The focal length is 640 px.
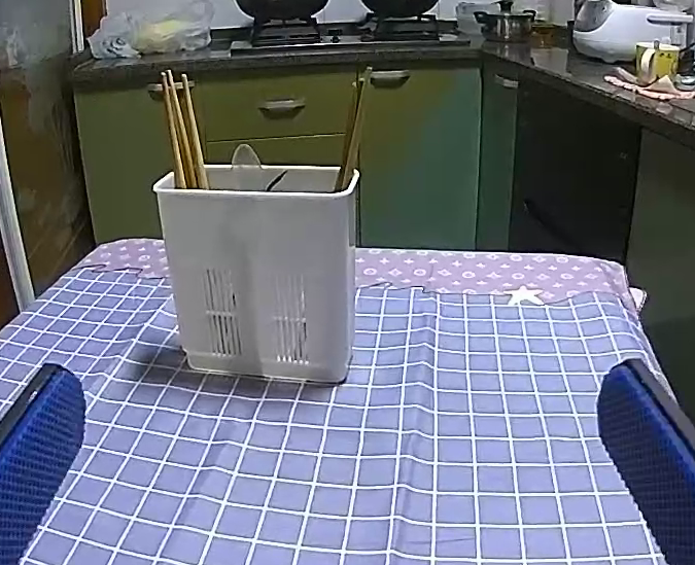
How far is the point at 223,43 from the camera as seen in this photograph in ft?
6.503

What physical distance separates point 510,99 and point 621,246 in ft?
2.172

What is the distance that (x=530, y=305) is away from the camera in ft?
1.945

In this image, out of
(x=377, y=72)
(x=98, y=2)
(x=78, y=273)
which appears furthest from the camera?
(x=98, y=2)

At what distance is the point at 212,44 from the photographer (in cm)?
200.2

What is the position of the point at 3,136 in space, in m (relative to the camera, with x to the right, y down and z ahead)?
(-0.774, -0.308, 1.247)

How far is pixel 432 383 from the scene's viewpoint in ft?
1.606

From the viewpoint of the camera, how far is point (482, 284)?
63.1cm

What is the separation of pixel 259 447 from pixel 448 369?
6.54 inches

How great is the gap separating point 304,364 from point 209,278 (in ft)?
0.322

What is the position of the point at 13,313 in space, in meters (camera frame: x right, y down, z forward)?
(-0.848, 0.101, 1.464)

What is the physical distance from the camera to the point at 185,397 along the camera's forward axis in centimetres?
47.5

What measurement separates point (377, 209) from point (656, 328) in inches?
43.90

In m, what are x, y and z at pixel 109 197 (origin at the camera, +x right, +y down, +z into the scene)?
(-0.757, -0.259, 1.907)

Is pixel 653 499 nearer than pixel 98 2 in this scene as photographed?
Yes

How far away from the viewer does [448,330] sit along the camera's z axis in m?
0.559

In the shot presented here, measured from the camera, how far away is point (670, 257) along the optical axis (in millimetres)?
1039

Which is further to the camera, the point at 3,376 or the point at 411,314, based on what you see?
the point at 411,314

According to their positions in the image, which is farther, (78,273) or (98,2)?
(98,2)

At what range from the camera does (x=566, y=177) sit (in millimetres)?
1425

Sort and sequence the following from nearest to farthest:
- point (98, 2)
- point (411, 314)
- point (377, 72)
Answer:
point (411, 314) → point (377, 72) → point (98, 2)

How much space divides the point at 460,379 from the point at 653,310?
0.801m

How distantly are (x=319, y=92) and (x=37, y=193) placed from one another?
87.5cm
